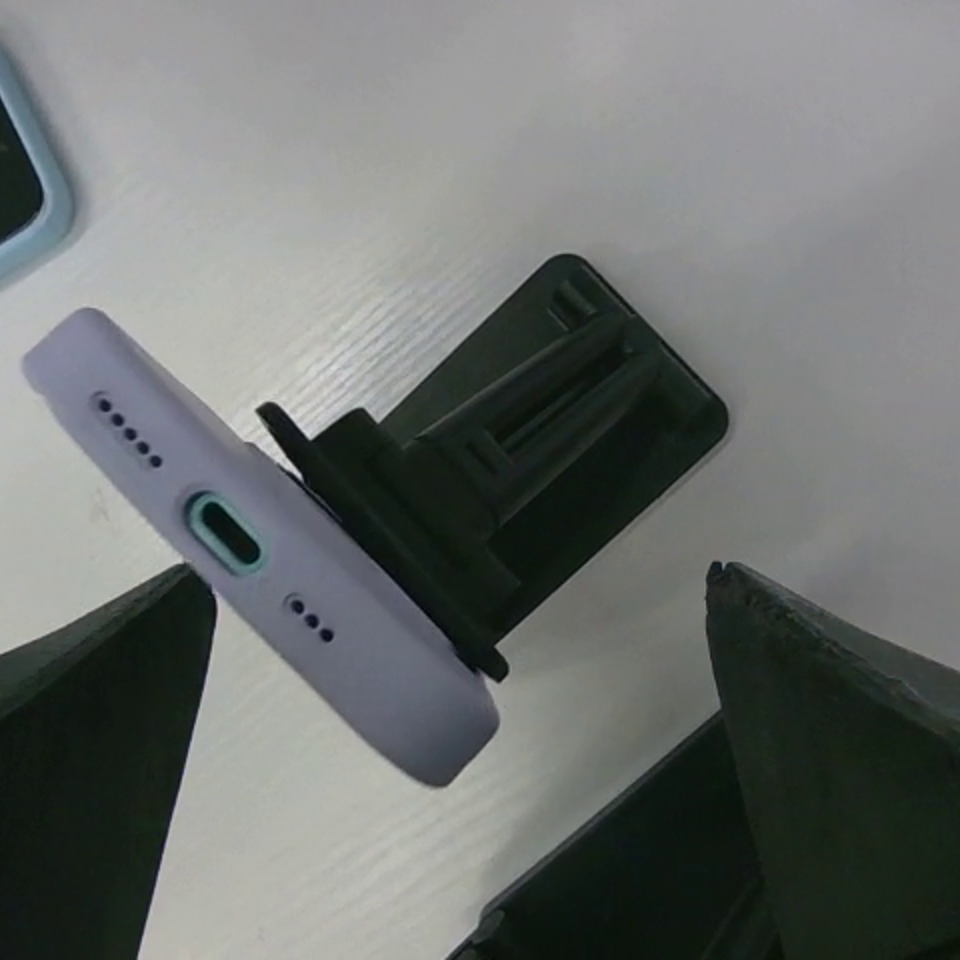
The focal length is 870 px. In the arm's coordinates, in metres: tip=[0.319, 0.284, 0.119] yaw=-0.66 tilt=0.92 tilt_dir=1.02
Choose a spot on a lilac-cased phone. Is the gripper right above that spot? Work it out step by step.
Lilac-cased phone: at (261, 543)
Where the gripper would land: (456, 580)
Gap right in the image ≈ -0.013 m
Gap up in the image ≈ 0.009 m
Image right, in the arm's axes = (cos(yaw), sin(yaw)) = (cos(-0.66), sin(-0.66)) = (0.790, -0.613)
Image up, in the arm's axes = (-sin(yaw), cos(yaw)) = (0.613, 0.790)
Move = gap right × image right + gap up × image up = -0.013 × (0.790, -0.613) + 0.009 × (0.613, 0.790) = (-0.005, 0.015) m
Goal = tip + move = (0.319, 0.284) + (-0.005, 0.015) = (0.314, 0.299) m
Length of the move = √((-0.005)² + 0.015²) = 0.016 m
Lined up (within 0.02 m)? 0.016 < 0.02, so yes
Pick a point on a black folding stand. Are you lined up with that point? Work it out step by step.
Black folding stand: at (563, 429)
Where the gripper would land: (456, 580)
Gap right in the image ≈ 0.017 m
Gap up in the image ≈ 0.030 m
Image right, in the arm's axes = (cos(yaw), sin(yaw)) = (cos(-0.66), sin(-0.66)) = (0.790, -0.613)
Image up, in the arm's axes = (-sin(yaw), cos(yaw)) = (0.613, 0.790)
Move = gap right × image right + gap up × image up = 0.017 × (0.790, -0.613) + 0.030 × (0.613, 0.790) = (0.032, 0.013) m
Goal = tip + move = (0.319, 0.284) + (0.032, 0.013) = (0.351, 0.297) m
Length of the move = √(0.032² + 0.013²) = 0.035 m
Lined up (within 0.02 m)? 0.035 ≥ 0.02, so no
